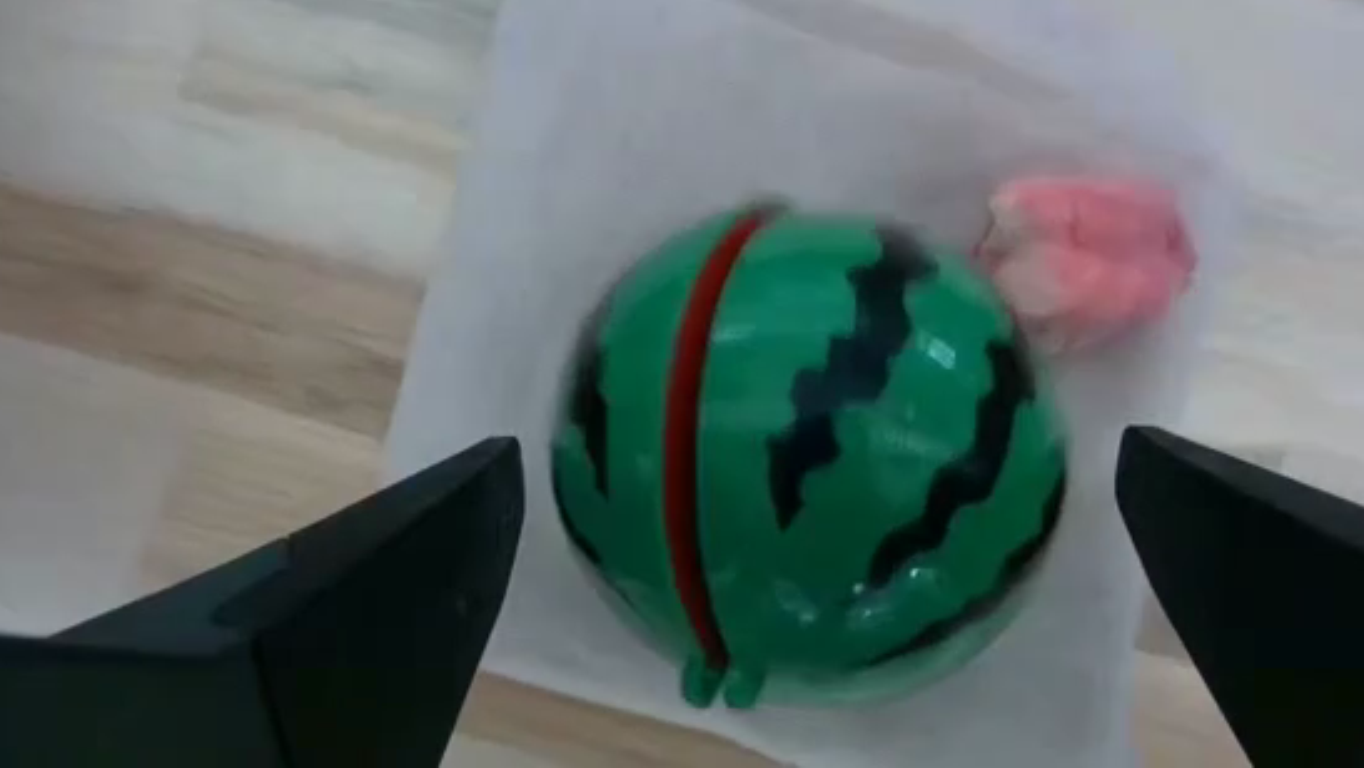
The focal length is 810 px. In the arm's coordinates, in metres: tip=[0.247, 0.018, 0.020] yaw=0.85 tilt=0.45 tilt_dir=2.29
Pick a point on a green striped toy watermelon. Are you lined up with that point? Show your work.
Green striped toy watermelon: pixel (799, 457)
Spot straight below the gripper: (818, 467)
Error right in the picture ≈ -0.006 m
Error up in the picture ≈ 0.003 m
Picture right, in the arm's axes = (cos(yaw), sin(yaw)) = (cos(0.85), sin(0.85)) = (0.660, 0.751)
Picture up, in the arm's axes = (-sin(yaw), cos(yaw)) = (-0.751, 0.660)
Move = error right × picture right + error up × picture up = -0.006 × (0.660, 0.751) + 0.003 × (-0.751, 0.660) = (-0.006, -0.003) m
Goal = tip + move = (0.247, 0.018) + (-0.006, -0.003) = (0.241, 0.015) m
Length of the move = √((-0.006)² + (-0.003)²) = 0.007 m
Lined up (within 0.02 m)? 0.007 < 0.02, so yes
